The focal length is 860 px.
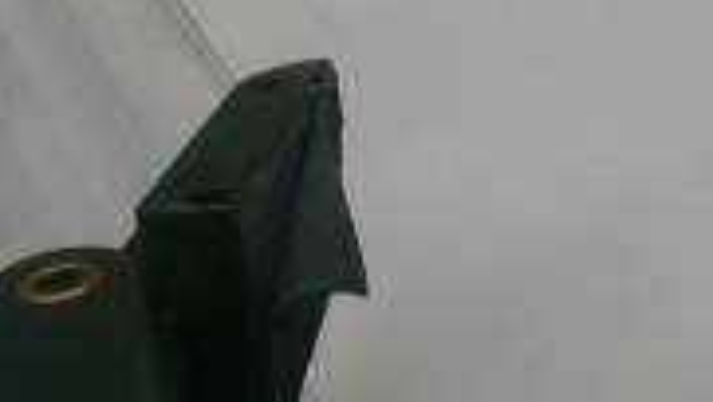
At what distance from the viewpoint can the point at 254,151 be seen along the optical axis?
0.090m

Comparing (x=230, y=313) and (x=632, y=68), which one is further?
(x=632, y=68)

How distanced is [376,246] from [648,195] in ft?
0.251

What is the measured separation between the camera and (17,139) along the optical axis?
23.7 centimetres

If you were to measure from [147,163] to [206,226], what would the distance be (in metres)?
0.159

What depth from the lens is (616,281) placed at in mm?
212

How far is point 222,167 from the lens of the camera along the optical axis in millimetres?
87

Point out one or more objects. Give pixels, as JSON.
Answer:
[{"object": "clear tray", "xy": [96, 5]}]

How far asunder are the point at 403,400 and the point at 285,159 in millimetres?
115

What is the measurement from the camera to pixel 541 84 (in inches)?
9.87

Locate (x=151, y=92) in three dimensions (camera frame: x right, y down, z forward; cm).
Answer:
(-5.5, -3.0, 24.7)

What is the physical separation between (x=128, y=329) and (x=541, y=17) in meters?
0.220

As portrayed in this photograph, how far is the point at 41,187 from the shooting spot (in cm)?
22.8

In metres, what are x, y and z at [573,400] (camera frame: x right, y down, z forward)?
(0.050, 0.046, 0.194)

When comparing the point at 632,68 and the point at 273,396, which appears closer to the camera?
the point at 273,396

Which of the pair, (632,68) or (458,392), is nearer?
(458,392)

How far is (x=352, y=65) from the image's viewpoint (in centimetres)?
25.4

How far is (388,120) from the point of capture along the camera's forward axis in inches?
9.52
